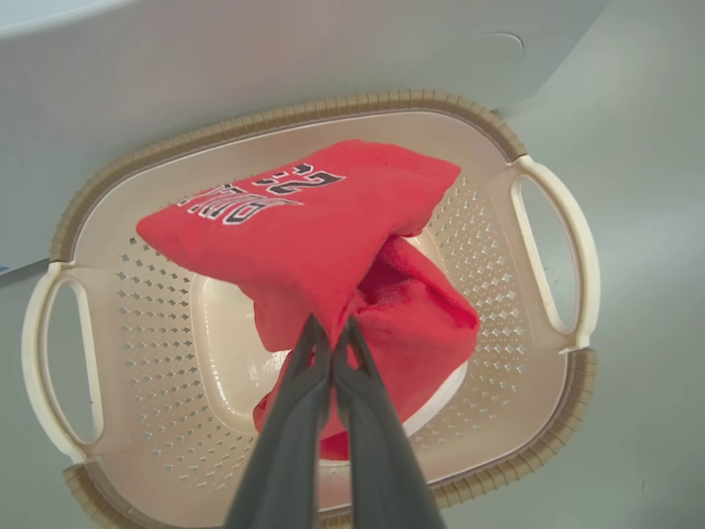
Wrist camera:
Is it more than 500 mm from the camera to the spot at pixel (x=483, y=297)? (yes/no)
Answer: no
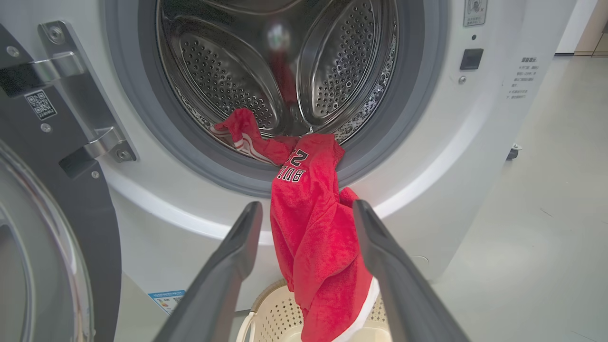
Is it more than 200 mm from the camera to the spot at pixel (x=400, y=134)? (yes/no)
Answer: yes
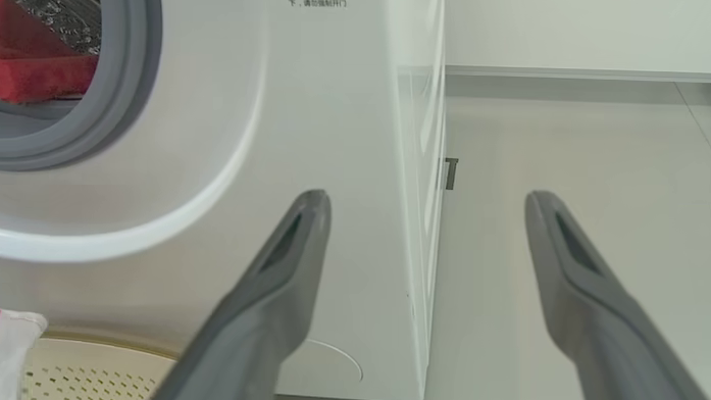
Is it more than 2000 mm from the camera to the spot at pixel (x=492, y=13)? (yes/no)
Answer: no
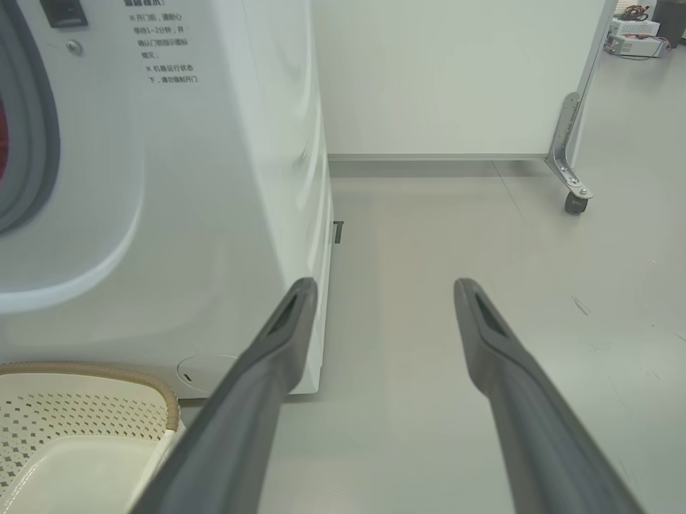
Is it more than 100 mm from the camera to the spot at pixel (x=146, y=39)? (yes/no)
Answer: yes
